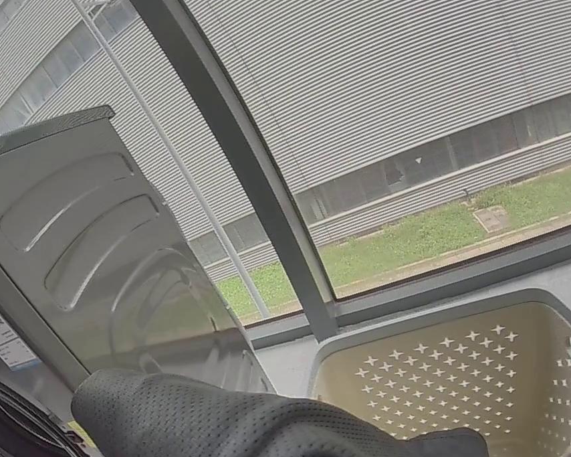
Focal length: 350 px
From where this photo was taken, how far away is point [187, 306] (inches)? Roughly 22 in from the viewpoint.
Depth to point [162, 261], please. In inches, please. That's 21 in.
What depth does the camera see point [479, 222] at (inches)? I'd say 40 in.
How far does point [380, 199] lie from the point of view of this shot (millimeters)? I'd estimate 1013 mm.
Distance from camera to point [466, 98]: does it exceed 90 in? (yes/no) No
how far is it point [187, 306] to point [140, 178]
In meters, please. Roughly 0.23 m in a straight line.
